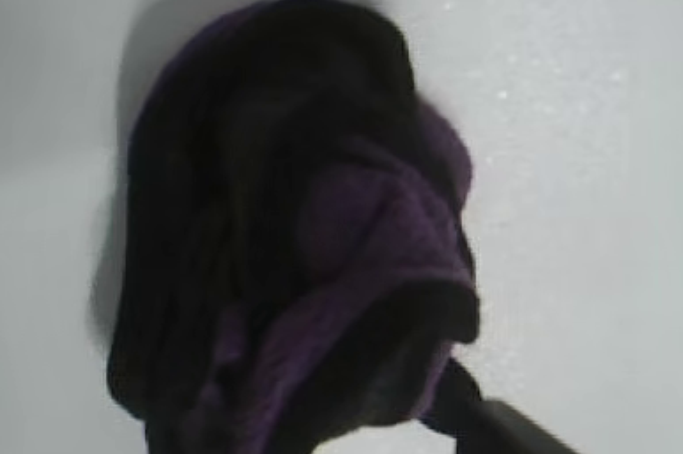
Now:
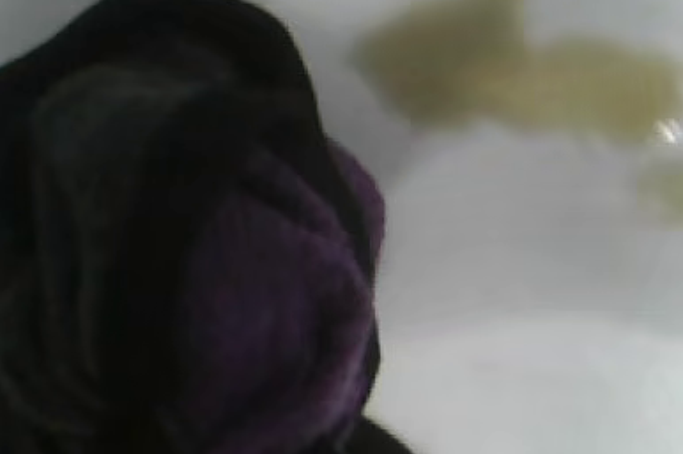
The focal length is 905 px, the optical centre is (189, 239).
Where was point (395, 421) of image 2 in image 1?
out of view
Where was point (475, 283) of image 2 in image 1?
out of view
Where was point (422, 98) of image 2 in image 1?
out of view
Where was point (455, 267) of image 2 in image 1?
out of view
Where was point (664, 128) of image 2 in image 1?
out of view
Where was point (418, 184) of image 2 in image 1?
out of view
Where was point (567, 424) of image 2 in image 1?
out of view
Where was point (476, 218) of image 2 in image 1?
out of view
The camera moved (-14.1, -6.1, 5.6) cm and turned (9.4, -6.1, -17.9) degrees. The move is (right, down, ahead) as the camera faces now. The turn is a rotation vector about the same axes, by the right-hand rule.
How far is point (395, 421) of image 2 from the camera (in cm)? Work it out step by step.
Match in image 1: out of view, so can't triangulate
Estimated depth ~ 15.2 cm
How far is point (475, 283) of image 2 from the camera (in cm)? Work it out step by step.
Match in image 1: out of view, so can't triangulate
Estimated depth ~ 14.4 cm
